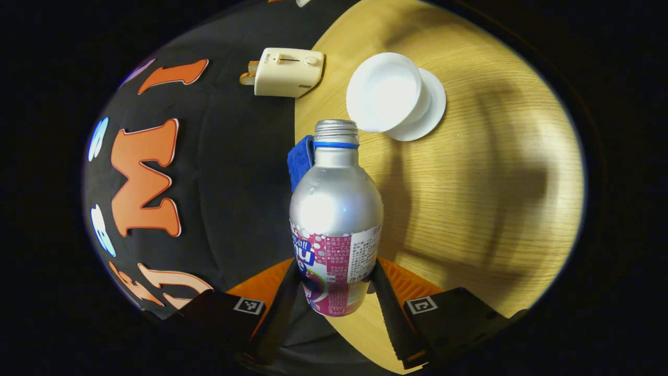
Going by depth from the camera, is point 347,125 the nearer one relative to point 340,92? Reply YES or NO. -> YES
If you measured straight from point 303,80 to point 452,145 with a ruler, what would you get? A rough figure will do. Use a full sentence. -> The distance separating point 303,80 and point 452,145 is roughly 14 inches.
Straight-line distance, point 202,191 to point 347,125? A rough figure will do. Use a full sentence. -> A straight line from point 202,191 to point 347,125 would be 18 inches long.
